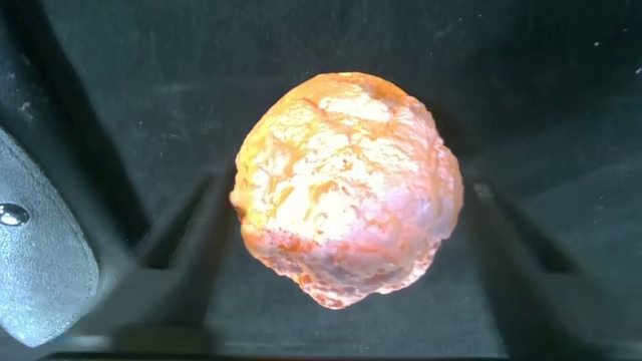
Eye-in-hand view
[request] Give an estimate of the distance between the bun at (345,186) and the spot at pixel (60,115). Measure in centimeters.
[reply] 11.0 cm
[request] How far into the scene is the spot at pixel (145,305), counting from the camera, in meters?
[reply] 0.076 m
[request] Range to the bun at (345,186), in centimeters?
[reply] 8.6 cm
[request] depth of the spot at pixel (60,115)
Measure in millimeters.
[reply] 119 mm
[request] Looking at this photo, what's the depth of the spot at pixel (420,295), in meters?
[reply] 0.171 m
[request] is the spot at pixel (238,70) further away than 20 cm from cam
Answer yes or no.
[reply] no
